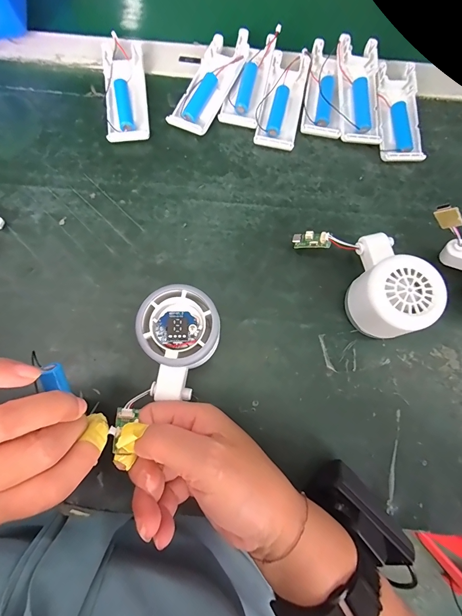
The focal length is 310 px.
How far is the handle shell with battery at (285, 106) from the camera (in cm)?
31.7
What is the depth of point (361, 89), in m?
0.295
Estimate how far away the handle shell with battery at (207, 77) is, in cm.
31.5
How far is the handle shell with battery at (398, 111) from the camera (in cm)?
31.7
